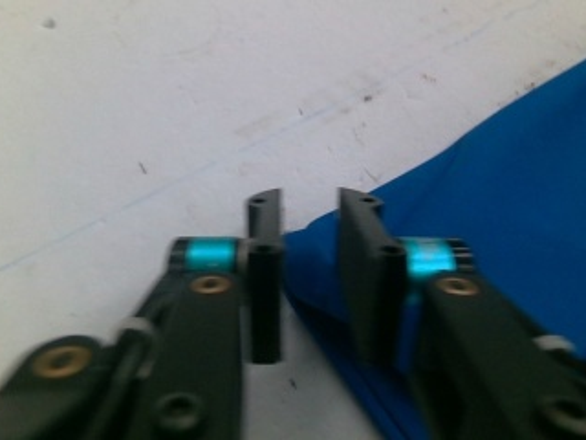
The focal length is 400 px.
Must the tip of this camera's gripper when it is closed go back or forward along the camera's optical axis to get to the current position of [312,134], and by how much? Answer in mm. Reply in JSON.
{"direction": "forward", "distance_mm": 44}

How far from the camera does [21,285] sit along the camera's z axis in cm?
11.5

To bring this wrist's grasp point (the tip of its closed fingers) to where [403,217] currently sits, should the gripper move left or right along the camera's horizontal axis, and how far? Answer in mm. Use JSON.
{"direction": "right", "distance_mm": 30}

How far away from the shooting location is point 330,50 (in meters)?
0.184

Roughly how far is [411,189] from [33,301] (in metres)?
0.123

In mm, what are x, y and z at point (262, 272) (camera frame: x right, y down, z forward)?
(-6, 10, 77)

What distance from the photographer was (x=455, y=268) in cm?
8.2

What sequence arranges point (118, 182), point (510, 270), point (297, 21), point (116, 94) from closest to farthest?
point (510, 270) → point (118, 182) → point (116, 94) → point (297, 21)

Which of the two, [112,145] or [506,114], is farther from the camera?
[506,114]

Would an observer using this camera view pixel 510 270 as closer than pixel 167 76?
Yes

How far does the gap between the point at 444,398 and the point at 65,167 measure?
0.137 metres

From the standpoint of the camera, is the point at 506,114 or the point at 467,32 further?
the point at 467,32

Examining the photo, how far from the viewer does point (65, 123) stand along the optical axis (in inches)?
5.85

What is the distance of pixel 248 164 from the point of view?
0.477ft

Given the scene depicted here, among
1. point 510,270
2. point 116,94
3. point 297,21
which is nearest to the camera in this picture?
point 510,270

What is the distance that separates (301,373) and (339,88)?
0.117 meters

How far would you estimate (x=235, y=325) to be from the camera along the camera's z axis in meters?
0.062

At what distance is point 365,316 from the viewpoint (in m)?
0.085

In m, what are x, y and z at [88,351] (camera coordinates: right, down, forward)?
(-0.031, 0.020, 0.059)

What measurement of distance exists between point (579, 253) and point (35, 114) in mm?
195

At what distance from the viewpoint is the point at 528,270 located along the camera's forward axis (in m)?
0.117

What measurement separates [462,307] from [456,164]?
0.296ft

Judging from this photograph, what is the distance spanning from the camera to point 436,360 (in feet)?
0.234

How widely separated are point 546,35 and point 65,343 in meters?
0.243

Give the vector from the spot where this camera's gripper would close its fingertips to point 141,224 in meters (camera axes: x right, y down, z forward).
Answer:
(-0.054, 0.000, 0.017)

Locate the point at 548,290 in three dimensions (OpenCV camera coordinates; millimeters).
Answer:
(70, 19, 112)

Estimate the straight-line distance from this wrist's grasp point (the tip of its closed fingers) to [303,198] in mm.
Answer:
29
